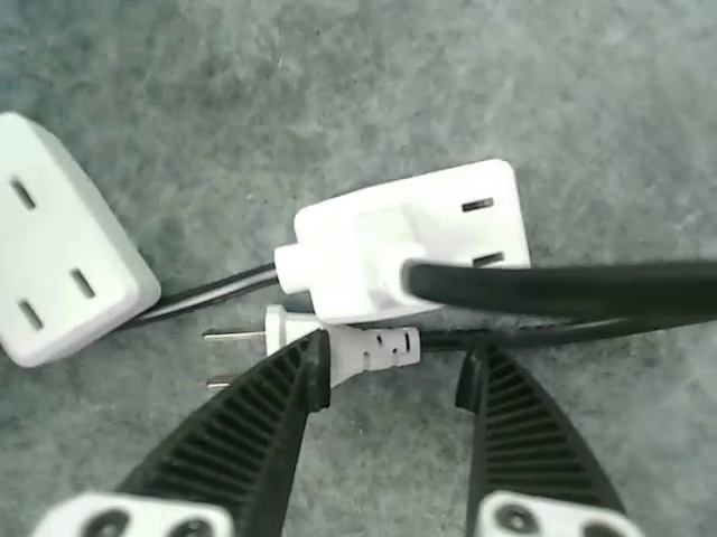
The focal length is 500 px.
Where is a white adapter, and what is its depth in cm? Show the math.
Location: (456, 215)
Edge pixels: (279, 276), (522, 220)
Apparent size = √((522 − 279)² + (276 − 220)²) = 249 px
Physical size ≈ 5.6 cm
Depth = focal length × physical size / apparent size = 500 × 5.6 / 249 = 11.2 cm
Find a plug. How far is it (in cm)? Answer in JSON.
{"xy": [374, 349], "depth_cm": 12.7}
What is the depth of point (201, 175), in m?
0.124
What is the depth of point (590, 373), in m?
0.134
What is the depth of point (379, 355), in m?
0.128
